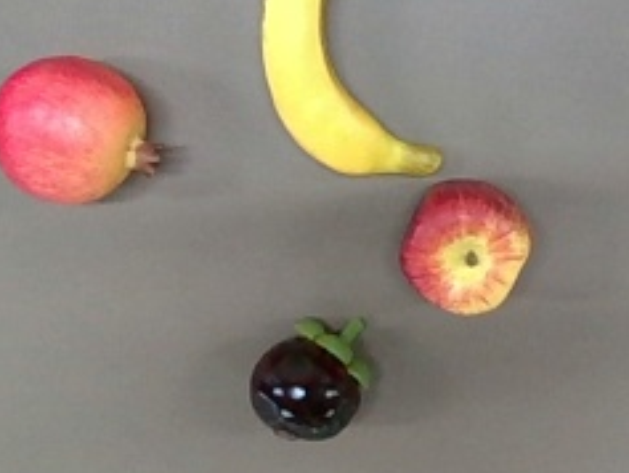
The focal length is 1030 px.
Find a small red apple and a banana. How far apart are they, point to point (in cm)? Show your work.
Small red apple: pixel (468, 235), depth ≈ 52.1 cm
Banana: pixel (322, 115), depth ≈ 54.0 cm
Offset across the image ≈ 9.7 cm
Depth offset = 54.0 - 52.1 = 1.9 cm
Total distance = √(offset across the image² + depth offset²) = √(9.7² + 1.9²) = 9.9 cm
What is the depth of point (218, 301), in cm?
59.8
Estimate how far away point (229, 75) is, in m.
0.569
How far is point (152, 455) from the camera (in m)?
0.620
